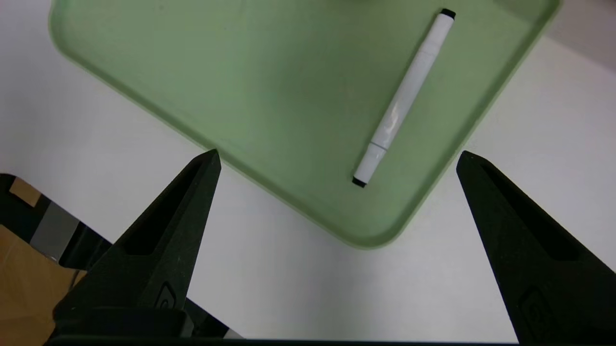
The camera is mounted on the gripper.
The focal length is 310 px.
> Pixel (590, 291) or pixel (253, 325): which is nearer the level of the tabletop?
Pixel (253, 325).
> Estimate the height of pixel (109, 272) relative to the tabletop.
21.8 centimeters.
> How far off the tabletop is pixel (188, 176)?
18.3 centimeters.
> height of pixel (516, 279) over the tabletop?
18.9 centimeters.
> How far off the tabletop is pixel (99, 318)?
22.9 centimeters.
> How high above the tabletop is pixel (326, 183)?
0.0 centimeters.
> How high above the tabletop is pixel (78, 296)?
22.4 centimeters.
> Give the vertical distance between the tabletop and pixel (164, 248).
21.0 centimeters.
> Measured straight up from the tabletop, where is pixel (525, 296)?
19.3 centimeters.
